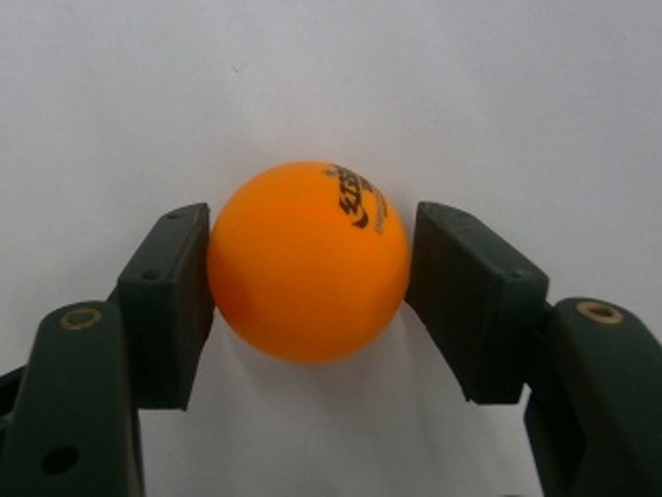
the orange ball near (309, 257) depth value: 7.6cm
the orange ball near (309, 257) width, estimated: 3.7cm
